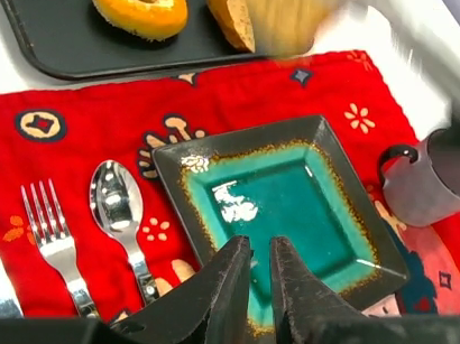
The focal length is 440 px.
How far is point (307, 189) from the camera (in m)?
0.459
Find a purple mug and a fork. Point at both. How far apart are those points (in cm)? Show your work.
Purple mug: pixel (432, 180), depth ≈ 45.1 cm
Fork: pixel (55, 244), depth ≈ 32.8 cm
Difference in the image plane ≈ 33.1 cm
Depth difference = 45.1 - 32.8 = 12.3 cm
Distance = sqrt(difference in the image plane^2 + depth difference^2) = sqrt(33.1^2 + 12.3^2) = 35.3 cm
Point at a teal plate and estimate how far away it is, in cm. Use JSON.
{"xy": [279, 178], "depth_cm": 44.8}
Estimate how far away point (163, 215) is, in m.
0.375
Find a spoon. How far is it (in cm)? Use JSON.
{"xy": [116, 197], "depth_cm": 35.0}
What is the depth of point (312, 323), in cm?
7.6
